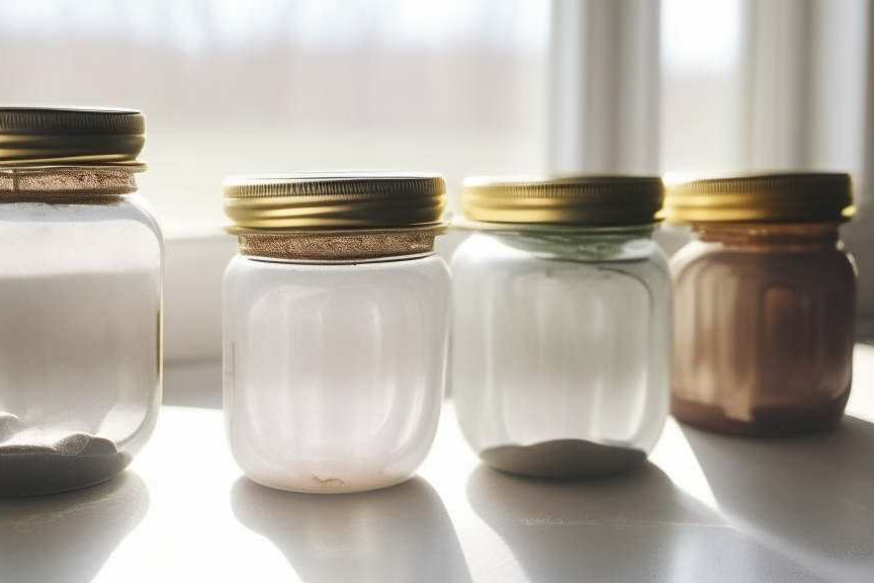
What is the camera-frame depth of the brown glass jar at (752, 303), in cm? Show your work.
Opposite edges: (761, 172), (761, 435)
Real size parallel to the image plane ≈ 15.8 cm
Size in the image = 435 - 172 = 263 px
Focal length ≈ 1250 px
Depth = focal length · real size / size in the image = 1250 · 15.8 / 263 = 75.1 cm
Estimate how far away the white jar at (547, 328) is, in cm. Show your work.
Opposite edges: (560, 176), (560, 479)
Real size parallel to the image plane ≈ 15.6 cm
Size in the image = 479 - 176 = 303 px
Depth = focal length · real size / size in the image = 1250 · 15.6 / 303 = 64.4 cm
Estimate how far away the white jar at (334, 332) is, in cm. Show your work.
Opposite edges: (334, 172), (334, 493)
Real size parallel to the image plane ≈ 15.2 cm
Size in the image = 493 - 172 = 321 px
Depth = focal length · real size / size in the image = 1250 · 15.2 / 321 = 59.2 cm
